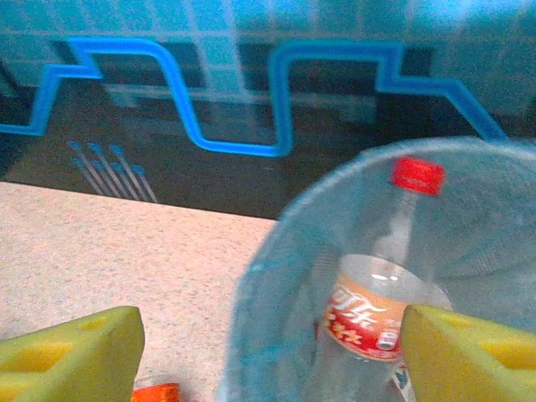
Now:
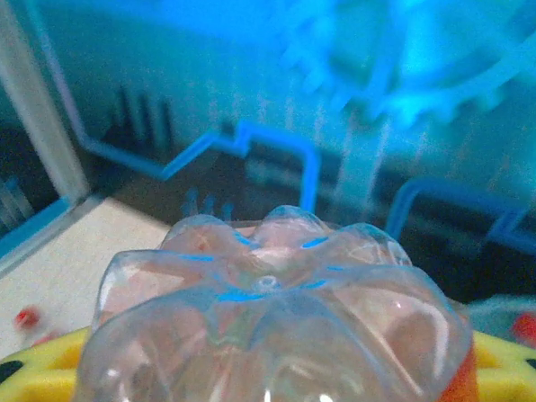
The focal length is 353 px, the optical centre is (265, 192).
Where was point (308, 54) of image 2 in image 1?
out of view
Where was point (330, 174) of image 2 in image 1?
[192, 68]
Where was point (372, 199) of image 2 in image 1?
[248, 85]
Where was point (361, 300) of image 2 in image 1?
moved
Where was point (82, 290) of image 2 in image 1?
out of view
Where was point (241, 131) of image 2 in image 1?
[78, 48]
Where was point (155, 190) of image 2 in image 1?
[36, 153]
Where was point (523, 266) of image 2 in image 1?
[422, 113]
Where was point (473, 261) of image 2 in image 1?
[372, 124]
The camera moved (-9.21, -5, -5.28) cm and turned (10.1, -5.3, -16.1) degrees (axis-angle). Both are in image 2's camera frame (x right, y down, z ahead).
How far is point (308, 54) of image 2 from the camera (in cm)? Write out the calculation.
Same point in image 1: out of view, so can't triangulate
Depth ≈ 36.5 cm
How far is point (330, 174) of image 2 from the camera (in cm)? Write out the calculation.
Same point in image 1: (192, 68)
Lens distortion: small
Corrected for the turn = (192, 68) rotated by (-10.1, 5.3, 16.1) degrees = (254, 125)
Disparity in x = 254 - 330 = -76 px
Pixels from centre = 254 - 265 = -11 px
Depth = (focal length × move right - pixels from centre × move ahead) / disparity = (353 × (-9.21) - (-11) × (-5.28)) / (-76) = (-3251.13 - 58.08) / (-76) = -3309.21 / (-76) = 43.5 cm
